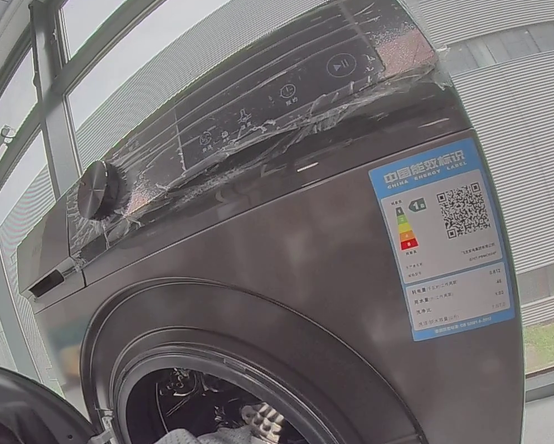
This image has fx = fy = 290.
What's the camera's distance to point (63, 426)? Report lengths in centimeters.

It's roughly 25.6 cm from the lens.

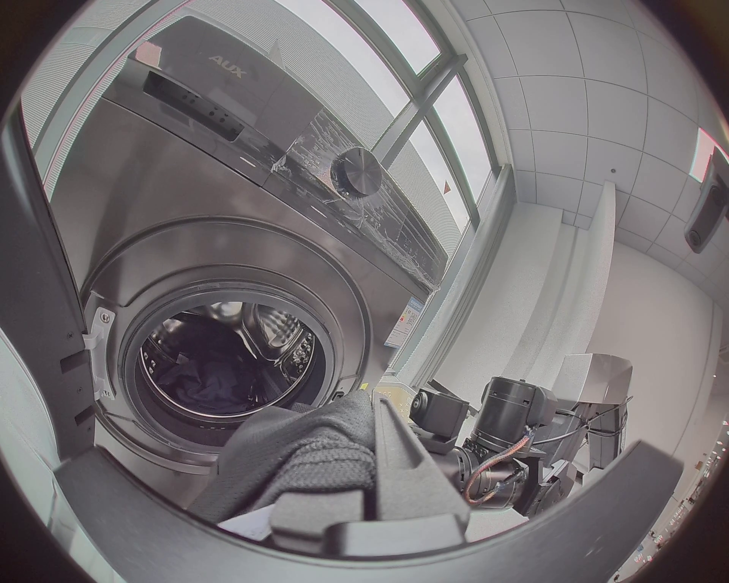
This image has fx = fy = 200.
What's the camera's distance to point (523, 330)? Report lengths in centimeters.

It's roughly 179.7 cm from the lens.

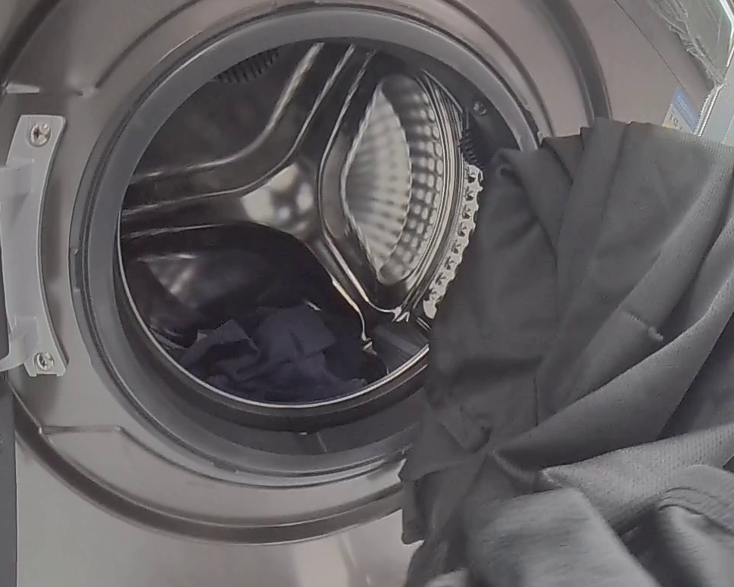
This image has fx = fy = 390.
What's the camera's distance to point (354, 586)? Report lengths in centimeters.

It's roughly 37.5 cm from the lens.

